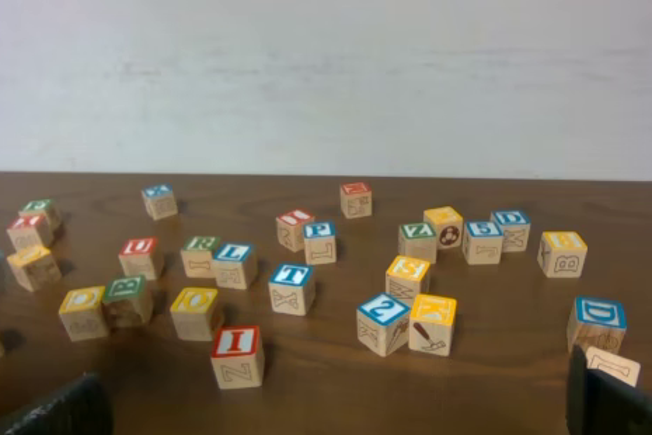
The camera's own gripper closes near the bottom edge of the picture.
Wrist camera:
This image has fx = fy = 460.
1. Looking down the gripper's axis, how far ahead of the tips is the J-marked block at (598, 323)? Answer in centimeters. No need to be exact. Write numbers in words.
twenty centimetres
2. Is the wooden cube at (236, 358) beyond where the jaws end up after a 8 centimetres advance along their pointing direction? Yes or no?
yes
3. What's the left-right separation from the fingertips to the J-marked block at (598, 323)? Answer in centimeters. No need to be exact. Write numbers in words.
eighteen centimetres right
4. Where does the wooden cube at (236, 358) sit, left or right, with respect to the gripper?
left
